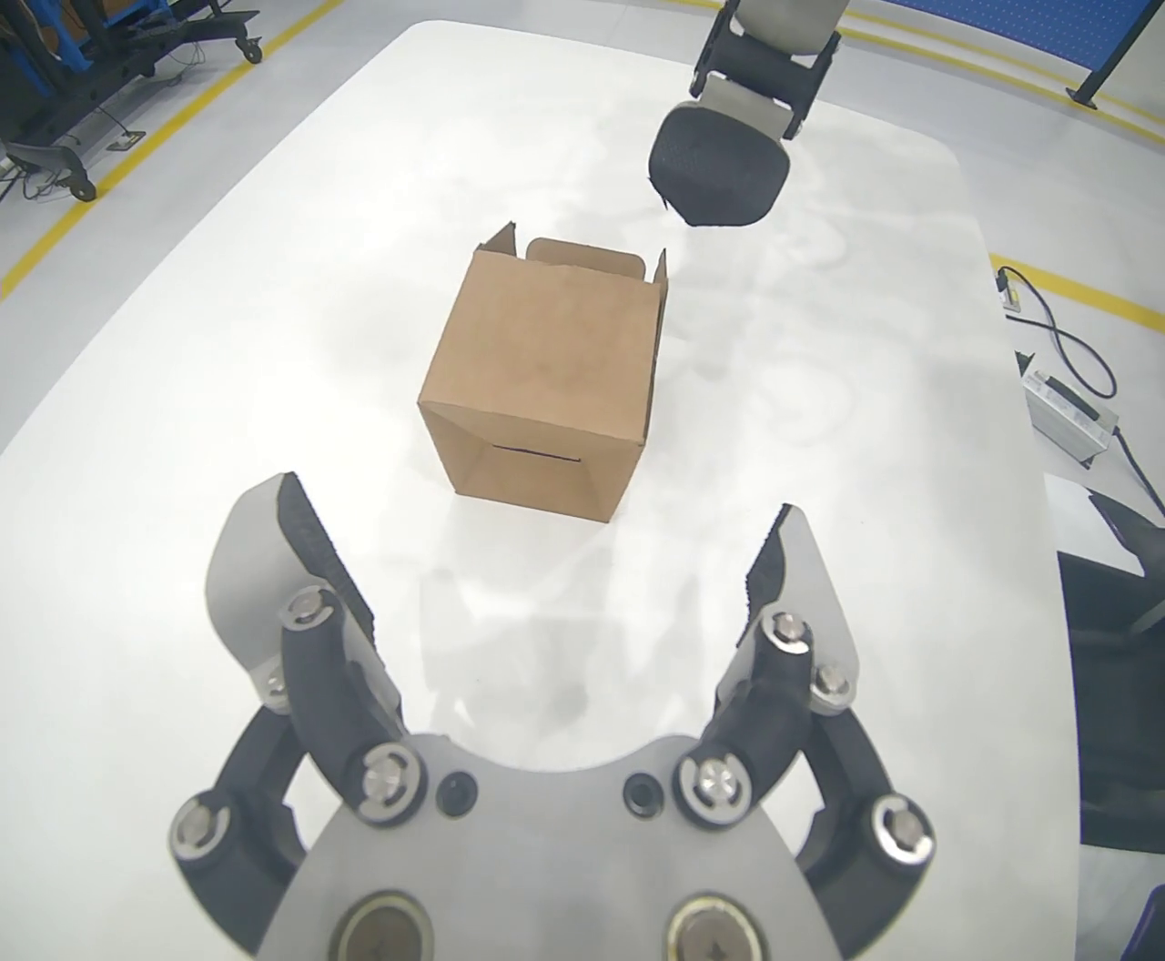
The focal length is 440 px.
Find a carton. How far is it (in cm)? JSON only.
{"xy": [535, 395], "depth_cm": 15.5}
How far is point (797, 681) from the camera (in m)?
0.074
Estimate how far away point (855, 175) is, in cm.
37.0
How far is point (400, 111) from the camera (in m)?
0.369
